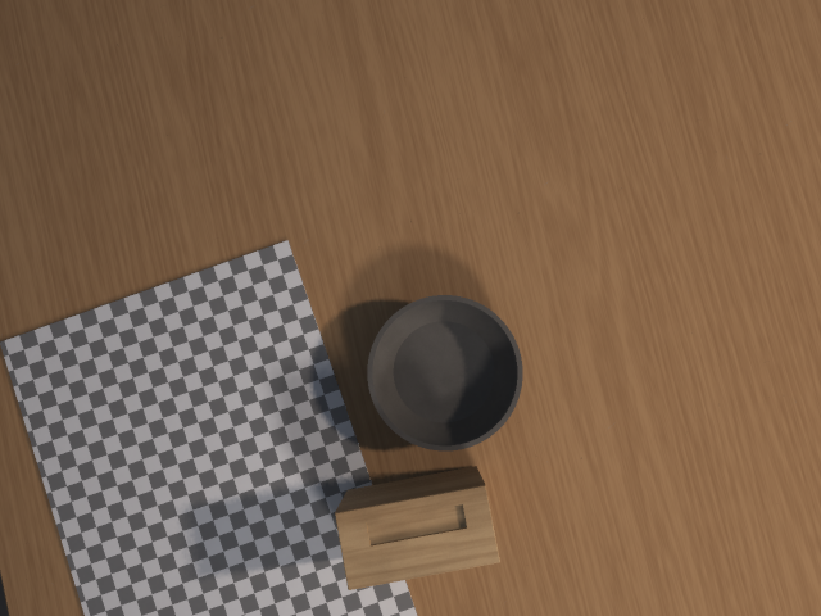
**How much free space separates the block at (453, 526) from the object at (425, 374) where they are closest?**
1.7cm.

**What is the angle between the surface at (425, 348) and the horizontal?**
0 deg.

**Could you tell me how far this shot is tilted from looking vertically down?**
4 deg.

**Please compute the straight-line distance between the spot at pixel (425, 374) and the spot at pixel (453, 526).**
11.4cm.

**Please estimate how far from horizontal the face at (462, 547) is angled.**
0 deg.

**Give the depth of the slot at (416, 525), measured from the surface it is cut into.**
0.3cm.

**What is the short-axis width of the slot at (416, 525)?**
1.4cm.

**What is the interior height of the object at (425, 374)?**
2.5cm.

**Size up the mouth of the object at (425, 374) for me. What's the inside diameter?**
9.9cm.

